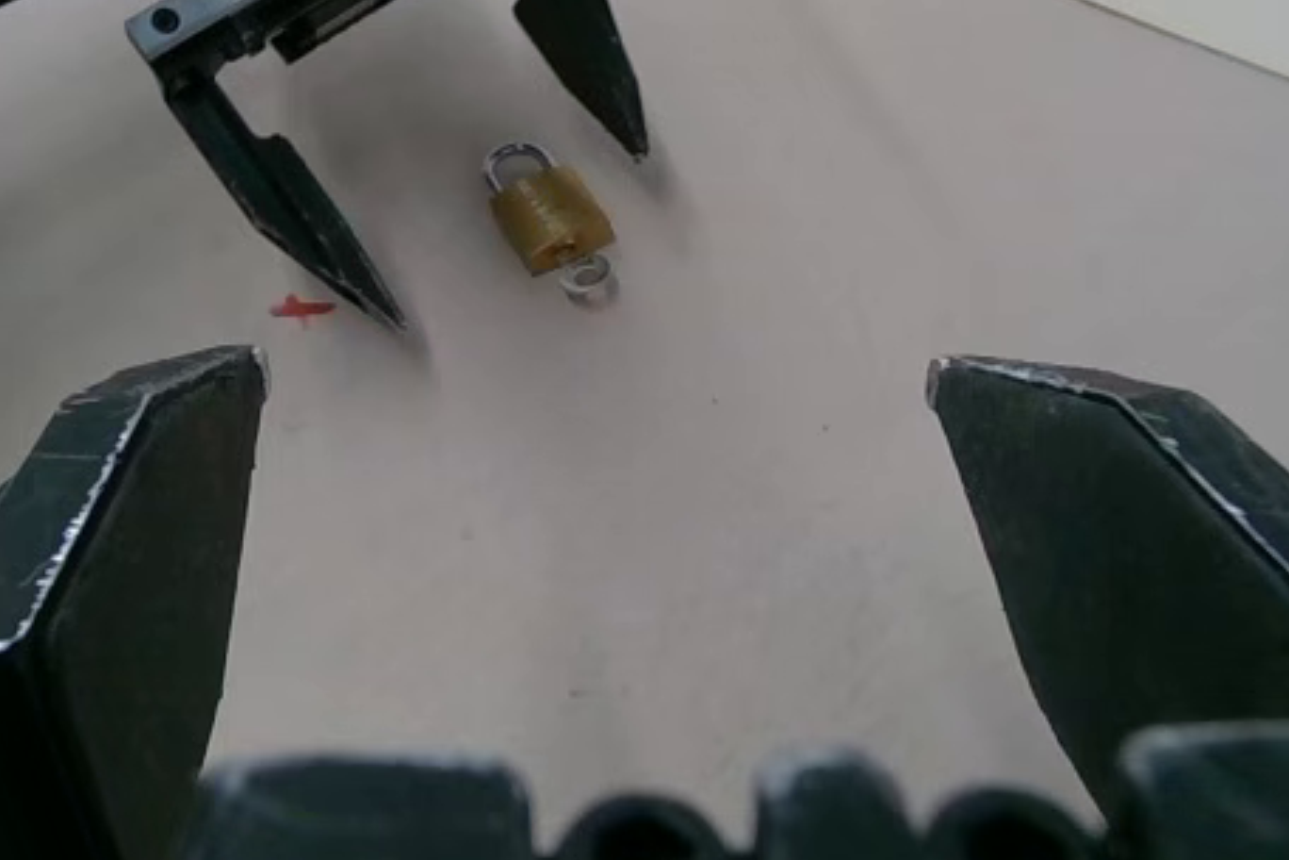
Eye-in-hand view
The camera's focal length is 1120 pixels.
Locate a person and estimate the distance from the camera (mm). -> I don't see any person in this image.
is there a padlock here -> Yes
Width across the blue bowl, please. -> The camera can't see the blue bowl from here.
